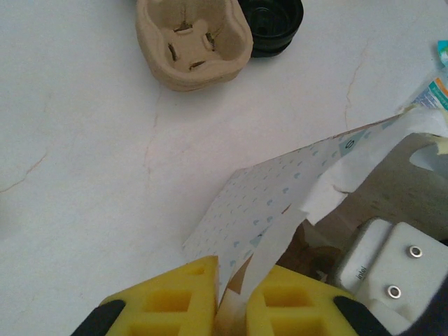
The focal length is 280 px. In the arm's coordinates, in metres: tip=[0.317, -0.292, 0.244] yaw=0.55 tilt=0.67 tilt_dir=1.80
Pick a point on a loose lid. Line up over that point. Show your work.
Loose lid: pixel (269, 22)
Where the gripper would land: (229, 270)
Error right in the image ≈ 0.102 m
Error up in the image ≈ 0.256 m
Image right, in the arm's axes = (cos(yaw), sin(yaw)) = (cos(0.55), sin(0.55)) = (0.853, 0.523)
Image up, in the arm's axes = (-sin(yaw), cos(yaw)) = (-0.523, 0.853)
Move = error right × image right + error up × image up = 0.102 × (0.853, 0.523) + 0.256 × (-0.523, 0.853) = (-0.047, 0.272) m
Target = tip + move = (0.317, -0.292) + (-0.047, 0.272) = (0.270, -0.020) m
Distance to move = √((-0.047)² + 0.272²) = 0.276 m
Lined up before the move (within 0.02 m)? 0.276 ≥ 0.02, so no
